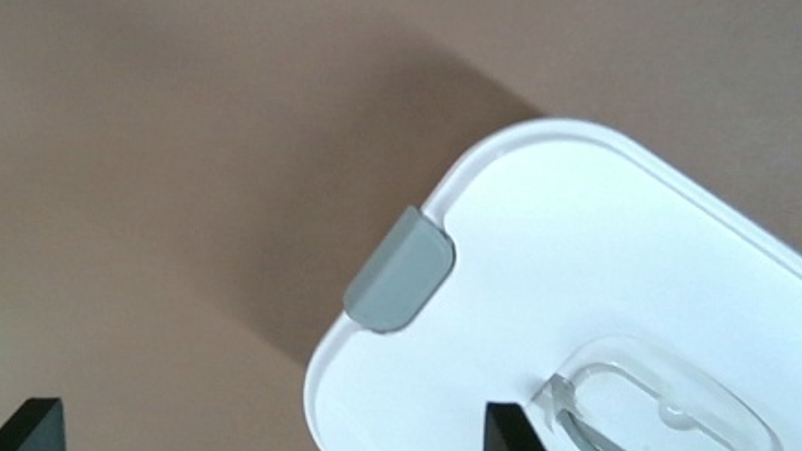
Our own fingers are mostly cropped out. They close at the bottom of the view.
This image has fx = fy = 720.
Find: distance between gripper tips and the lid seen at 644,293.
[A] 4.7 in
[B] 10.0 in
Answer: [B] 10.0 in
